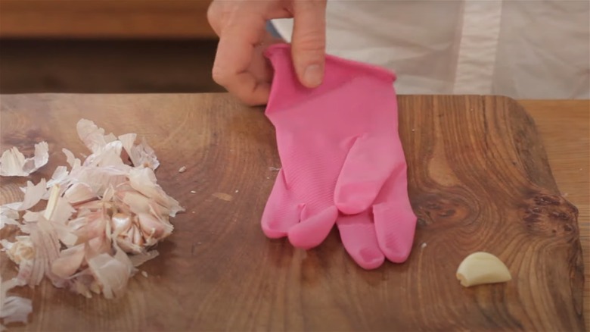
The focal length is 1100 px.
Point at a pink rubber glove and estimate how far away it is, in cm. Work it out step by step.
Pixel: (339, 161)
Edge pixels: (287, 45), (367, 268)
Apparent size = sqrt((367 - 287)^2 + (268 - 45)^2) = 237 px
Real size ≈ 16.0 cm
Depth = focal length * real size / apparent size = 1100 * 16.0 / 237 = 74.3 cm
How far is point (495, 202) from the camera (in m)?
0.729
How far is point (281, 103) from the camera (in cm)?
80.0
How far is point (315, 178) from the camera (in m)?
0.732
